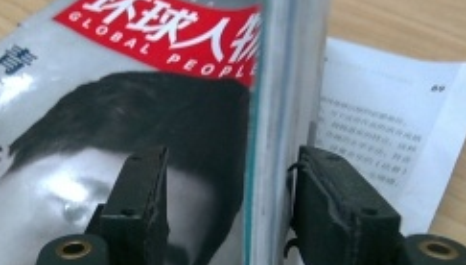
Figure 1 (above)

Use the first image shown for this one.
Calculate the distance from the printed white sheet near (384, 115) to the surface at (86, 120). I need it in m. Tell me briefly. Just about 0.12 meters.
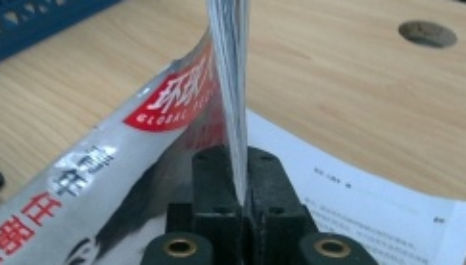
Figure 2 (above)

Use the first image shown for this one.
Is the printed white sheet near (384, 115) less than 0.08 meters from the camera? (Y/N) N
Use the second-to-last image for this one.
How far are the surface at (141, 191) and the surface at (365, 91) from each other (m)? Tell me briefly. Around 0.14 meters.
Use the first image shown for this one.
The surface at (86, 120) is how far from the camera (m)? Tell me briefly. Roughly 0.17 meters.
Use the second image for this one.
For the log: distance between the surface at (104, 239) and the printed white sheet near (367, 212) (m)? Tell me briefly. The distance is about 0.14 meters.
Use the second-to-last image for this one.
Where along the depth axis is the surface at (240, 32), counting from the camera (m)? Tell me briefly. Its depth is about 0.21 meters.
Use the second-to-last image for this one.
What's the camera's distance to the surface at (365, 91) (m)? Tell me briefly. It's about 0.19 meters away.
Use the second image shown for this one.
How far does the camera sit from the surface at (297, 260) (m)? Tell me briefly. Somewhere near 0.07 meters.
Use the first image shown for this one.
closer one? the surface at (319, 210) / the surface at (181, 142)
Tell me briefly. The surface at (319, 210), by the look of it.
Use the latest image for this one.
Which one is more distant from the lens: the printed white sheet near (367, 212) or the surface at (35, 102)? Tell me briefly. My answer is the surface at (35, 102).
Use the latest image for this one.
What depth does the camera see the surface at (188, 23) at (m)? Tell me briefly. About 0.39 meters from the camera.
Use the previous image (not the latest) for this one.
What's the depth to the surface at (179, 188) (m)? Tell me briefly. Looks like 0.15 meters.
